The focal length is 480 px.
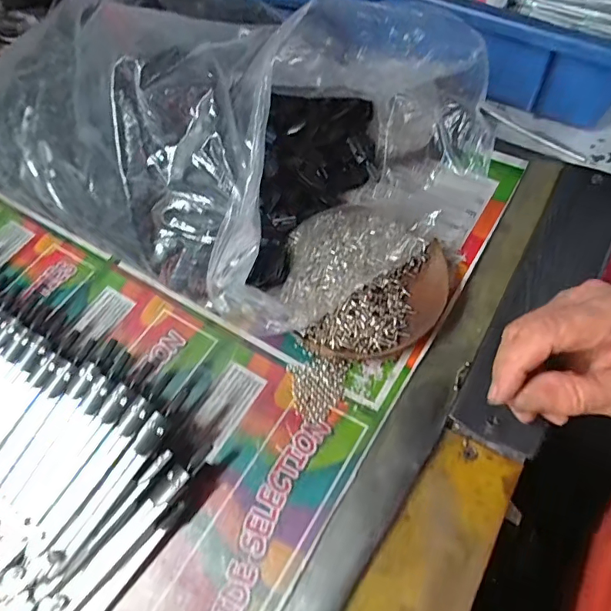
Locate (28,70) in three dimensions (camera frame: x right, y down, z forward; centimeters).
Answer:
(-18.6, -15.8, 32.4)

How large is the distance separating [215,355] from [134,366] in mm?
54

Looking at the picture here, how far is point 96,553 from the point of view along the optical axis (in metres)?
0.25

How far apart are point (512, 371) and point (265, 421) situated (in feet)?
0.46

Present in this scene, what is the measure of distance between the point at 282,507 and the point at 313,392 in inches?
2.68

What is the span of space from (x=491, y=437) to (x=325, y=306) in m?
0.12

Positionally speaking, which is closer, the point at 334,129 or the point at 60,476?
the point at 60,476

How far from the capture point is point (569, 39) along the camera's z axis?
0.32m

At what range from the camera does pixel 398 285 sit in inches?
12.53

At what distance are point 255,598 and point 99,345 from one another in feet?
0.62

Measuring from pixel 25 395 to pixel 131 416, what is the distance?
0.07 meters

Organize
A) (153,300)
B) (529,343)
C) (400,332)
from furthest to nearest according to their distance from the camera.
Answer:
1. (153,300)
2. (400,332)
3. (529,343)

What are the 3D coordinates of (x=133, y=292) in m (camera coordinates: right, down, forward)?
(-0.124, -0.010, 0.349)

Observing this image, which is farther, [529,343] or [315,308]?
[315,308]

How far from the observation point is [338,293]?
296 millimetres

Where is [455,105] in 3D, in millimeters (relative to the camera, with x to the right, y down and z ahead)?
(102, -136, 330)

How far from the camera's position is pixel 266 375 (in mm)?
307

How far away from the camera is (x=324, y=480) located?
10.59 inches

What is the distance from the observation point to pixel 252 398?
0.982 feet

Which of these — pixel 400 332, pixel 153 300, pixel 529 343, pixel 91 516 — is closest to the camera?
pixel 529 343

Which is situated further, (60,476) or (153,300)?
(153,300)

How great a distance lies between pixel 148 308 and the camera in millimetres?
339

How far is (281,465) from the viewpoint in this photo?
0.907ft
